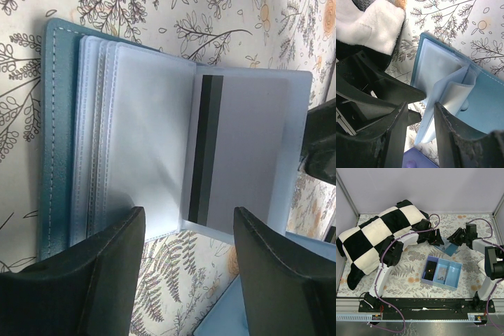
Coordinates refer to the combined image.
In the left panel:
Q: Which is closer to the camera if you compare the card holder at 57,140 and point 164,248?
A: The card holder at 57,140 is closer to the camera.
Q: How far is the card holder at 57,140 away from point 264,186?
A: It's about 3.8 inches.
Q: How far away from the viewer does point 149,273 sit?
A: Somewhere near 7.3 inches.
Q: Can you tell me whether point 134,235 or point 214,182 is closer to the camera?
A: Point 134,235 is nearer the lens.
Q: Could you check if point 100,222 is closer to the camera than 3.4 inches? (Y/N)
A: N
